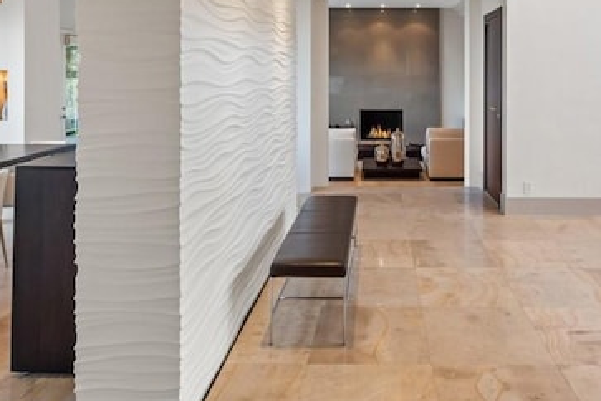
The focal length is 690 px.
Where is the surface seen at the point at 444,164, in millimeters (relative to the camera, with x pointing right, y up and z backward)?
(2149, 530, -10145)

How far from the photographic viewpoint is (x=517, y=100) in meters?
7.29

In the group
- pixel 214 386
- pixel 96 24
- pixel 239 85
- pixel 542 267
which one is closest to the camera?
pixel 96 24

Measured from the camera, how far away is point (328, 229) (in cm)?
439

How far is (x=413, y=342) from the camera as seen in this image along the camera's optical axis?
12.5ft

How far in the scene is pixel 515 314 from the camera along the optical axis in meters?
4.20

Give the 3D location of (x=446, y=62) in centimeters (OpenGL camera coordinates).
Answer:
(298, 282, -1376)

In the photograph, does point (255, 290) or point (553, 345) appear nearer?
point (553, 345)

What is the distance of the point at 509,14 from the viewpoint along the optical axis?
7.20 m

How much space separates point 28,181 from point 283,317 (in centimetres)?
171

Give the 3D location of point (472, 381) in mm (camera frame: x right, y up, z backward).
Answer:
(814, -851, -3266)

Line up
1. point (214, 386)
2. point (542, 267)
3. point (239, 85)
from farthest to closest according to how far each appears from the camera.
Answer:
point (542, 267)
point (239, 85)
point (214, 386)

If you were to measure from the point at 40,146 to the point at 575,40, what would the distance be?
5547 mm

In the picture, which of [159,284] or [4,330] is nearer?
[159,284]

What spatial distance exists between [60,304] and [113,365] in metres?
0.72

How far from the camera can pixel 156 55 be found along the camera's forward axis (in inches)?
106

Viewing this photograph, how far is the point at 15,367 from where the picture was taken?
3560 mm

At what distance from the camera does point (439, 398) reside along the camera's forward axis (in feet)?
10.2

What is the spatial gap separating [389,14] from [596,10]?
23.9 ft

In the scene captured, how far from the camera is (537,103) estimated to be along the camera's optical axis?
7259mm

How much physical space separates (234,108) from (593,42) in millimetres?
4944

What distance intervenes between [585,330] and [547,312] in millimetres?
356
